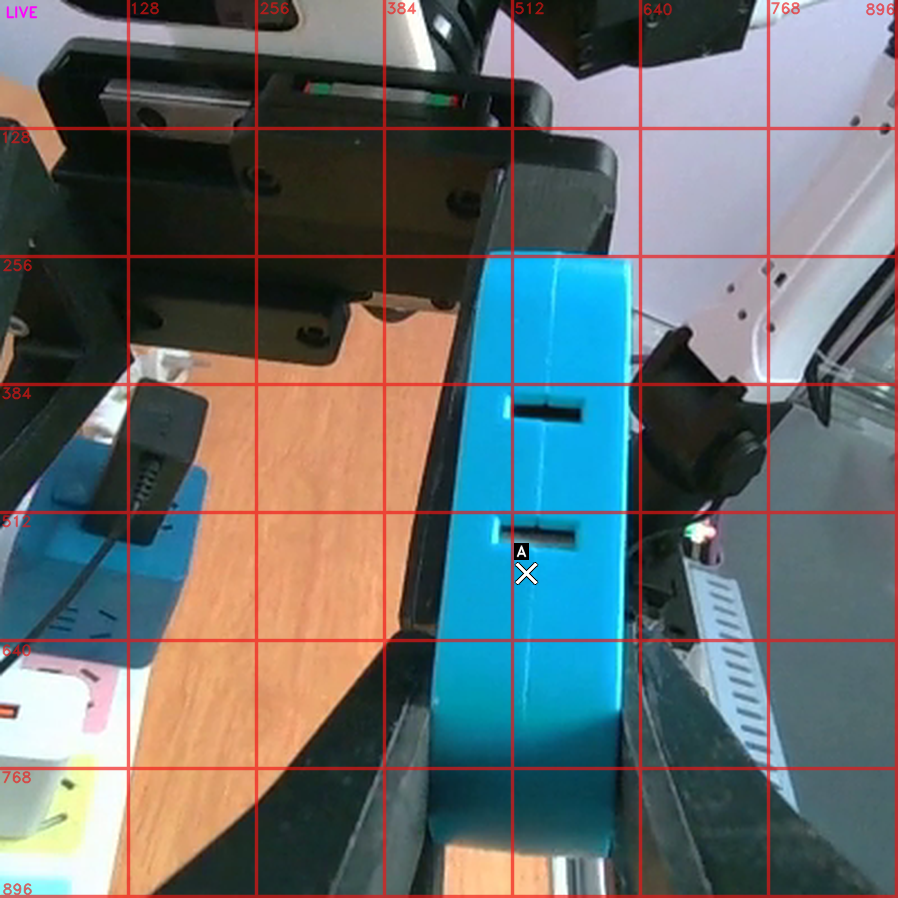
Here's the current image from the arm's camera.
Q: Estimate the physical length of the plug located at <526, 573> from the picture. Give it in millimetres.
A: 58
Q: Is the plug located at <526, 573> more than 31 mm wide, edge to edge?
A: no
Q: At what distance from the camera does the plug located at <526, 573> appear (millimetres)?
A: 79
